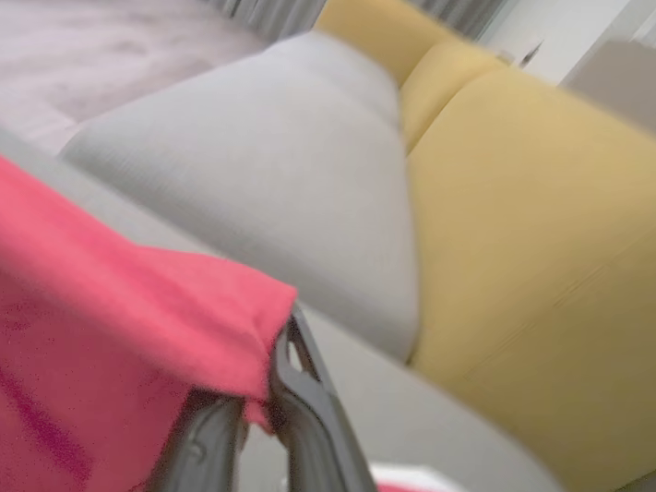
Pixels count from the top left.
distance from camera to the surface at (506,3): 3.17 meters
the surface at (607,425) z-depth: 0.58 meters
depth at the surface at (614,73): 1.42 meters
